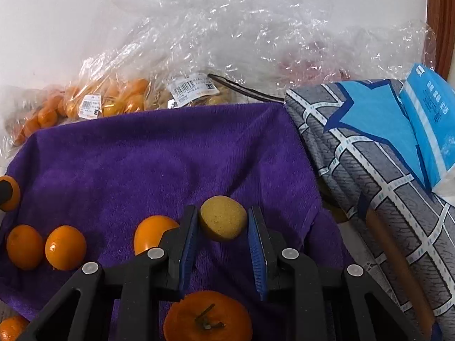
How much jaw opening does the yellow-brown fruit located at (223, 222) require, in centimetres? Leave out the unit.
2.5
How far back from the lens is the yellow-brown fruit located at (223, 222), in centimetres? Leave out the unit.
11.1
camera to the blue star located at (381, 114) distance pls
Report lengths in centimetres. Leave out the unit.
16.6
